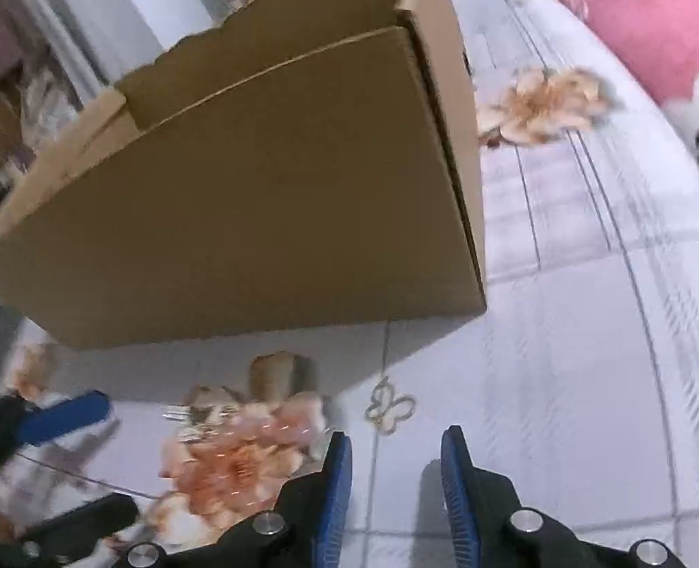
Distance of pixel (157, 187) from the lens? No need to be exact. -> 12 cm
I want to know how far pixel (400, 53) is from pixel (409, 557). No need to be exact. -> 14 cm
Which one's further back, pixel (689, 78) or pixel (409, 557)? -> Pixel (689, 78)
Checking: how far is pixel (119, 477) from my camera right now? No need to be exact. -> 19 cm
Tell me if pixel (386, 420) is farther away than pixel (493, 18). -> No
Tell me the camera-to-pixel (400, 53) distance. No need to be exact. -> 8 cm
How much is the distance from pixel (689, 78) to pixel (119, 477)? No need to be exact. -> 40 cm
